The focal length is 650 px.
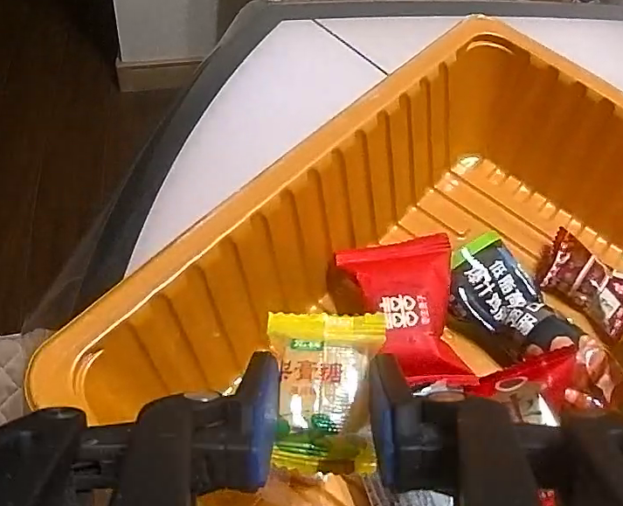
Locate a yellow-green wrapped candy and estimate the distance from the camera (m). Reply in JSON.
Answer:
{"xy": [321, 390], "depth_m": 0.148}

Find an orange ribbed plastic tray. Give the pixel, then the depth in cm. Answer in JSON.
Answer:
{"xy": [411, 111], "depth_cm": 27.7}

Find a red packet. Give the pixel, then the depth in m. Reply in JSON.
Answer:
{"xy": [405, 292], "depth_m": 0.255}

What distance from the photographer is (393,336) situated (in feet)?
0.81

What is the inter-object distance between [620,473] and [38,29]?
1787mm

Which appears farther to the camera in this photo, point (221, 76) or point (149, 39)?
point (149, 39)

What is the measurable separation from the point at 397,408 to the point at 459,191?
9.03 inches

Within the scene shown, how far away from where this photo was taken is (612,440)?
0.281 feet

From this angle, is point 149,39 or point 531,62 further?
point 149,39

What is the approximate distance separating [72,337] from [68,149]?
4.055 feet

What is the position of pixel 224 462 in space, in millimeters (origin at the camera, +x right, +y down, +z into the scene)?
(-14, 34, 102)

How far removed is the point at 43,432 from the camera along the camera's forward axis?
8.9cm

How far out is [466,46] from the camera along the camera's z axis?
0.29m

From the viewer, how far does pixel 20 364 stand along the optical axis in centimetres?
58.8

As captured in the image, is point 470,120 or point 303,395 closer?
point 303,395

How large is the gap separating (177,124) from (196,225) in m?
0.14

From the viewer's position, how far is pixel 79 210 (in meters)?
1.23

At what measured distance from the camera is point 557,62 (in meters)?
0.29

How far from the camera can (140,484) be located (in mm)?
77

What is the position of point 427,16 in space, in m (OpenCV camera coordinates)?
(0.080, -0.162, 0.421)

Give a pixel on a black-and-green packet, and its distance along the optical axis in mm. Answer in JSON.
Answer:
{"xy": [496, 299], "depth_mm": 264}
